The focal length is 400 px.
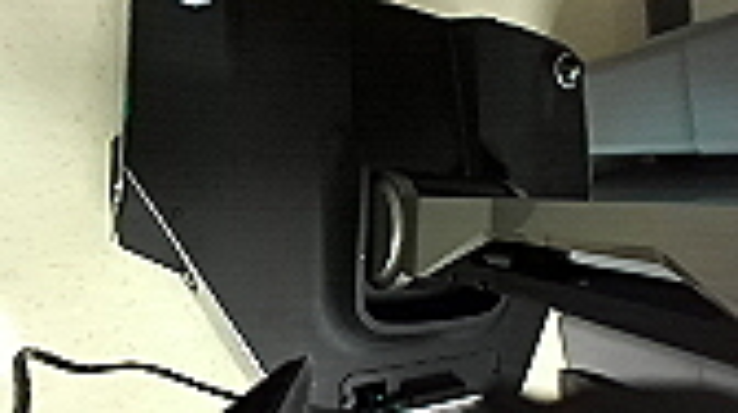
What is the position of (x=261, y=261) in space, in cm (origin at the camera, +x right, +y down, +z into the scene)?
(-11.0, 5.6, 40.8)

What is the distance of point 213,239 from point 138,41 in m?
0.205

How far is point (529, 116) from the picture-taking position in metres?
0.600

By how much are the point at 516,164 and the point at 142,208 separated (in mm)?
480

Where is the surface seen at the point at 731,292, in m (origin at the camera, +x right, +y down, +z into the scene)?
(0.161, 0.038, 0.177)

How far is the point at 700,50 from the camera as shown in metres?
0.677

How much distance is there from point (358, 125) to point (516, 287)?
29.8cm

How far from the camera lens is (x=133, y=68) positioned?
0.383m

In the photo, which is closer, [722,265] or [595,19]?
[722,265]

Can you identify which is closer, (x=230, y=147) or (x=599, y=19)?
(x=230, y=147)

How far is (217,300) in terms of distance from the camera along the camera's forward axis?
1.274ft

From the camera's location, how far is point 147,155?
381 mm

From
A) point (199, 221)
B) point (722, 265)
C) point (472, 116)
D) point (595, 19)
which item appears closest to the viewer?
point (722, 265)

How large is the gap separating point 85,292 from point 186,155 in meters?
0.402

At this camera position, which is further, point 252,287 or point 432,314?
point 432,314

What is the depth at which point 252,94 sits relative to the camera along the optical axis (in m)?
0.426

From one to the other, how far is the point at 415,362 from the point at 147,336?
46.8 cm

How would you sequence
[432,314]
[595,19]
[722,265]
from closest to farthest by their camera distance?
1. [722,265]
2. [432,314]
3. [595,19]

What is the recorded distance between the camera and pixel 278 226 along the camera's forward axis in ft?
1.373

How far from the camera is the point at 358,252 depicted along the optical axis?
1.373 ft

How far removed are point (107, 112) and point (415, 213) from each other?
54.8 centimetres

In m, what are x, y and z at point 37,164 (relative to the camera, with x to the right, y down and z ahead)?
(-0.499, -0.064, 0.600)

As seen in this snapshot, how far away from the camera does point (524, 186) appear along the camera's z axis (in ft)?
1.911
